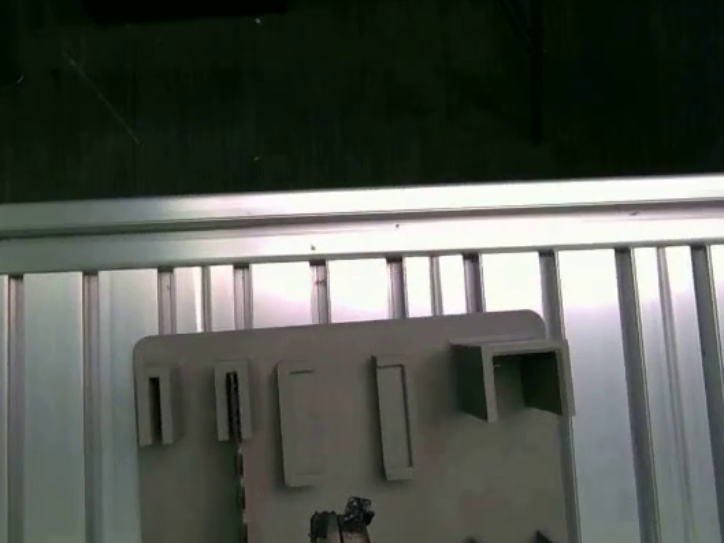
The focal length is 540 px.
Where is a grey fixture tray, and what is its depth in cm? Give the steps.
Location: (427, 416)
Edges: (141, 477), (560, 458)
Size in the image = √((560 - 141)² + (477 - 458)²) = 419 px
Physical size ≈ 21.1 cm
Depth = focal length · physical size / size in the image = 540 · 21.1 / 419 = 27.2 cm
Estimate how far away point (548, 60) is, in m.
1.099
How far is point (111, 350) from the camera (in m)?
0.277
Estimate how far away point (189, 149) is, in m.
1.086
